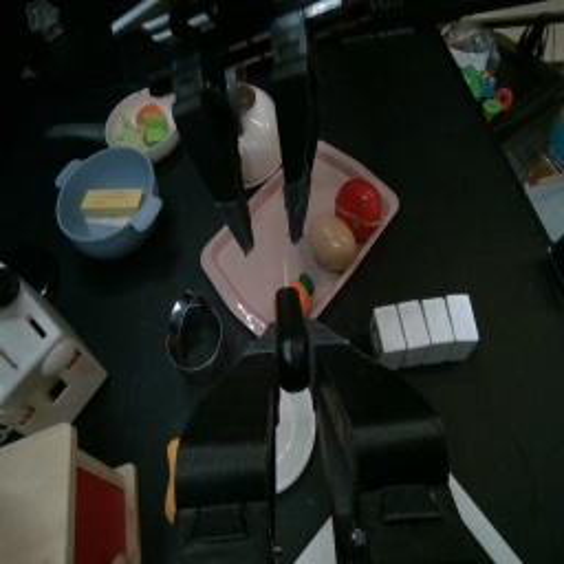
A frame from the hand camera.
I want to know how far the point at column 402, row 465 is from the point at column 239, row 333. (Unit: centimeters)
31.6 cm.

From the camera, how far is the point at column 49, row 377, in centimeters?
27.9 cm.

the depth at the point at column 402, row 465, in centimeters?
7.2 cm.

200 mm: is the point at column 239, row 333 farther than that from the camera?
Yes.

